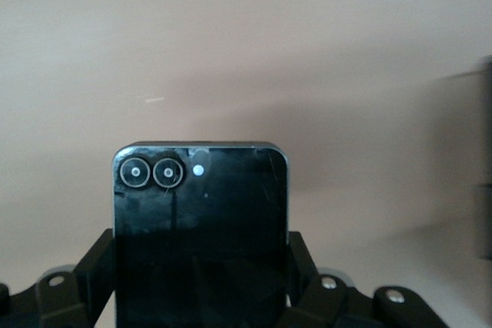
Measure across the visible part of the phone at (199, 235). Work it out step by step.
True span: about 7.3 cm
Opposite edges: (114, 235), (287, 235)
Span in pixels = 287 - 114 = 173 px
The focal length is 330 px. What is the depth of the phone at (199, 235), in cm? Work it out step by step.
Depth = focal length * true span / span in pixels = 330 * 7.3 / 173 = 13.9 cm
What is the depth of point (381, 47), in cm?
31.6
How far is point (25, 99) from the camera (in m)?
0.294
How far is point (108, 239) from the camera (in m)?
0.141
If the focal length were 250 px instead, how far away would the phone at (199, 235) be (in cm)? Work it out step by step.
Depth = focal length * true span / span in pixels = 250 * 7.3 / 173 = 10.5 cm
